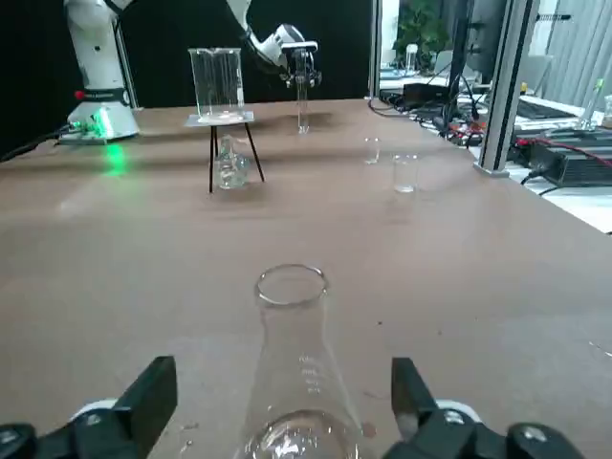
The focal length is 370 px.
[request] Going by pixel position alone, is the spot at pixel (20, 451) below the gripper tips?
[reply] Yes.
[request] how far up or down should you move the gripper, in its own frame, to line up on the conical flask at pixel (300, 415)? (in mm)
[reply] Down: 96 mm.
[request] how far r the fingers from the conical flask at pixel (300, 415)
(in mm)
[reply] 144 mm.
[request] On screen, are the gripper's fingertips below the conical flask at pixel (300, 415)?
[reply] No.
